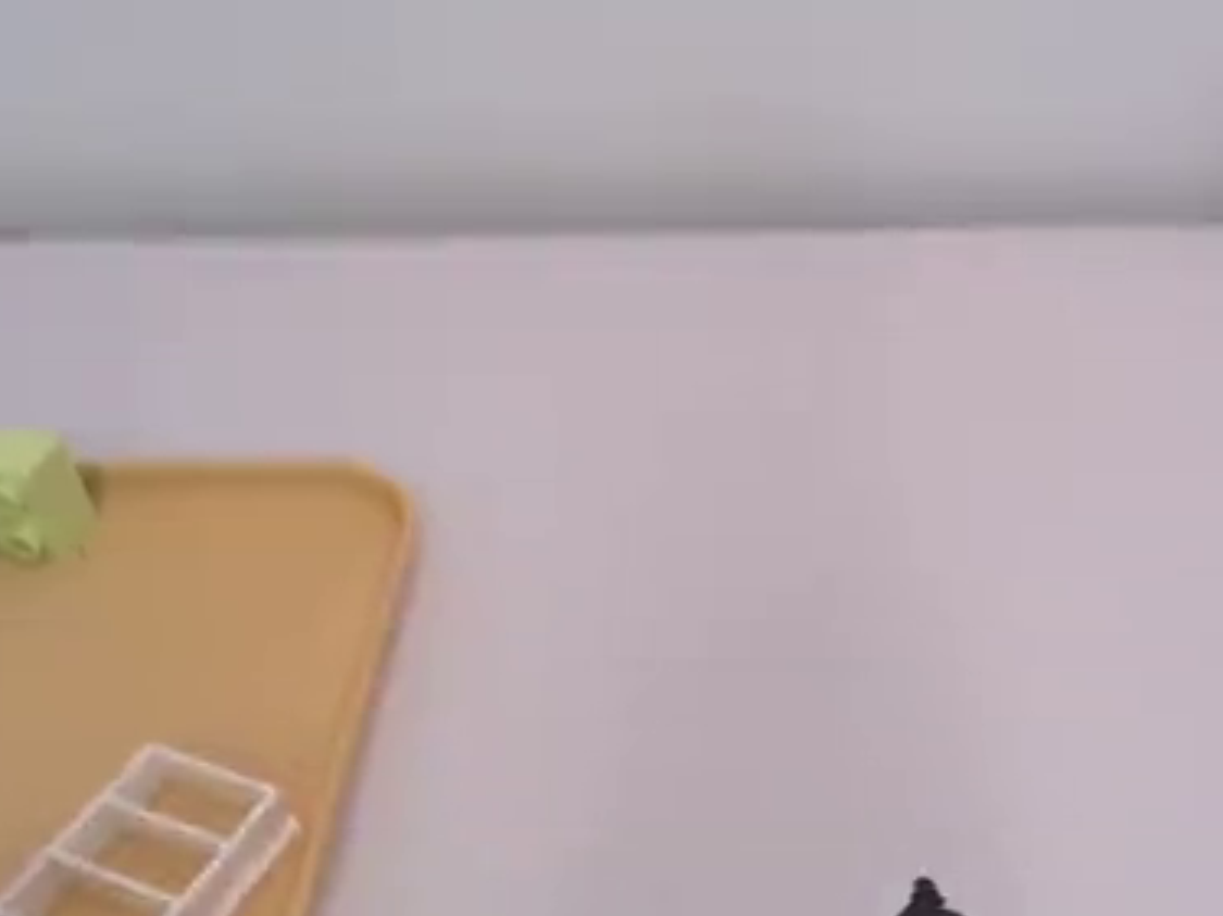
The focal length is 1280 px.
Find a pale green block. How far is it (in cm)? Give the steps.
Location: (11, 490)
Endpoints: (13, 431), (13, 555)
Size in pixels = 555 - 431 = 124 px
Real size ~ 3.6 cm
Distance = focal length * real size / size in pixels = 1280 * 3.6 / 124 = 37.2 cm
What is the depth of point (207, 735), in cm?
32.0
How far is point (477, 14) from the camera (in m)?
0.51
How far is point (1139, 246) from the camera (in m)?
0.53
